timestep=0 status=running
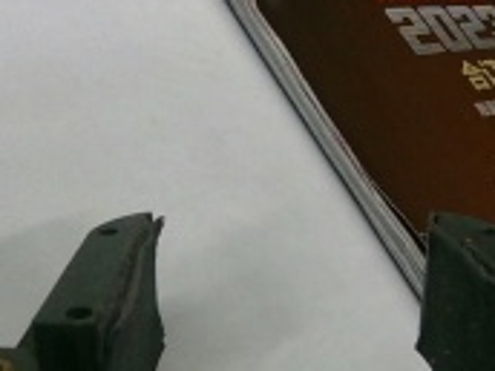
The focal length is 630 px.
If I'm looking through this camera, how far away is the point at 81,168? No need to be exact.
14 cm
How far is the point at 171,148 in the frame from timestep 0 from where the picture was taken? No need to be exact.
15 cm
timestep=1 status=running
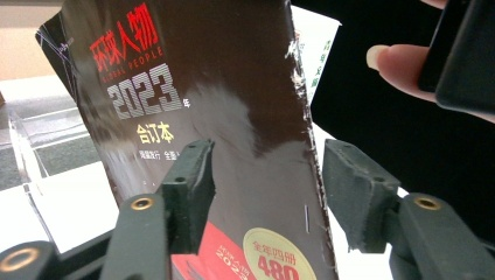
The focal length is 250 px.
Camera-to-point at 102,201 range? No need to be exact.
35 cm
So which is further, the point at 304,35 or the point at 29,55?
the point at 29,55
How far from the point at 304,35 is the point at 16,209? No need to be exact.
41 cm
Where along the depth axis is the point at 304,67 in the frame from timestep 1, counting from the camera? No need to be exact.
23 cm
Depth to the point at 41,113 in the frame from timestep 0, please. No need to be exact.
14 cm
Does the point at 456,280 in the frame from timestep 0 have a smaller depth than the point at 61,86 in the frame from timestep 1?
yes
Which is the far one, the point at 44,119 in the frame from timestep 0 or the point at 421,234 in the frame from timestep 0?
the point at 421,234 in the frame from timestep 0
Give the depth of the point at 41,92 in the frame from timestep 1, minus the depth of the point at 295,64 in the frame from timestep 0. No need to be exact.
152 cm
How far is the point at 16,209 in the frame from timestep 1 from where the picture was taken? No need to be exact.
33 cm
